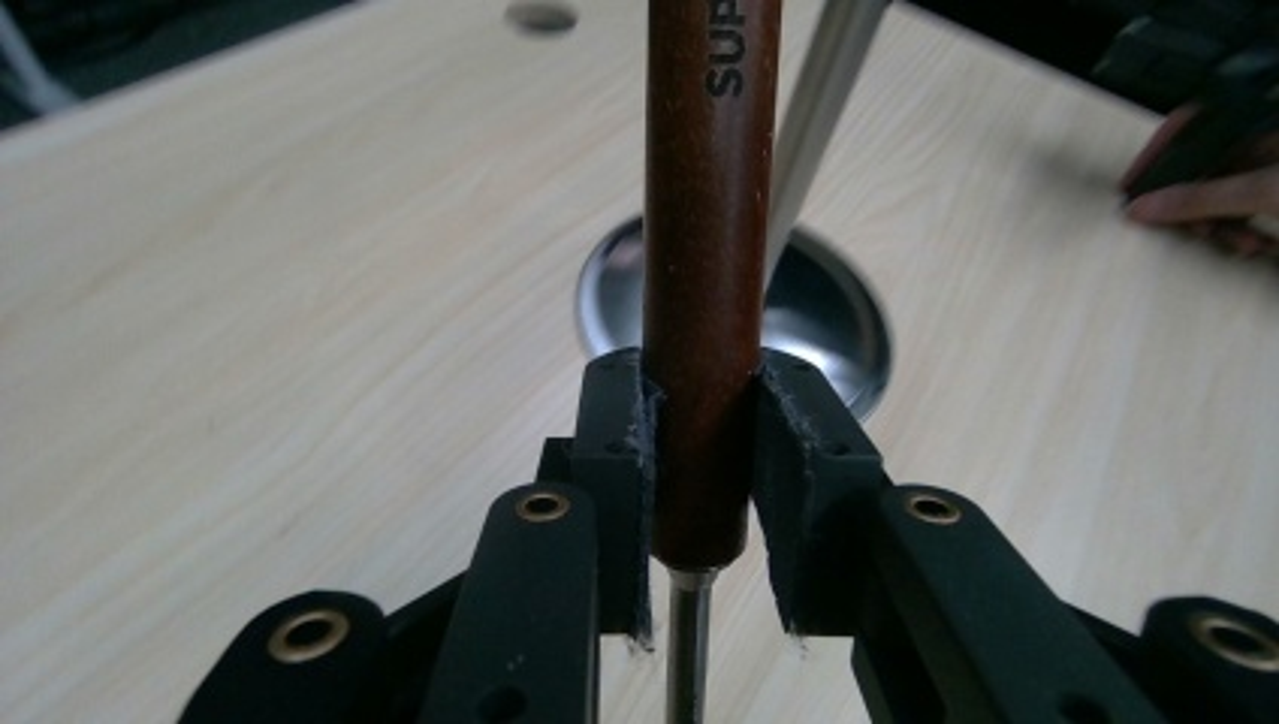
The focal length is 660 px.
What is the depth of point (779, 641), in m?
0.223
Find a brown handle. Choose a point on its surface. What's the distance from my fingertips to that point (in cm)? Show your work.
Where the fingertips would meet: at (695, 405), depth ~ 11.4 cm
Brown handle: at (713, 37), depth ~ 8.3 cm
Forward = object depth - fingertip depth = 8.3 - 11.4 = -3.1 cm
Right of the fingertips ~ 0.0 cm
Down from the fingertips ~ -4.9 cm
Total distance = sqrt(forward**2 + right**2 + down**2) = sqrt((-3.1)**2 + 0.0**2 + (-4.9)**2) = 5.8 cm
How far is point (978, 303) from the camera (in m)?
0.334
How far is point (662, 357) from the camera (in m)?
0.094
